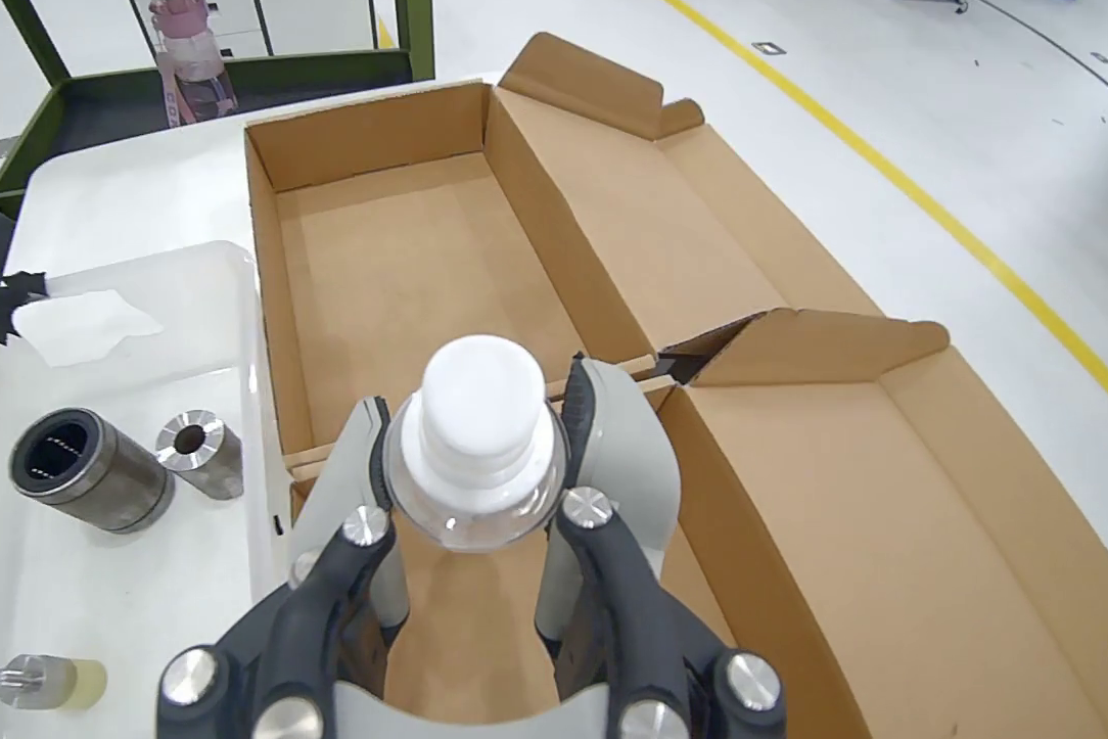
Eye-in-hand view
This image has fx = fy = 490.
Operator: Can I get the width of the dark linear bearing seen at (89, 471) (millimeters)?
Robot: 53 mm.
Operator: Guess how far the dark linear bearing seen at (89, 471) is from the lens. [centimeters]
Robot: 24.1 cm.
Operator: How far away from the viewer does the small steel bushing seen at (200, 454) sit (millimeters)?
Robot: 266 mm.
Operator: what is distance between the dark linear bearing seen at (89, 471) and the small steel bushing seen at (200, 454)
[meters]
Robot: 0.051 m.
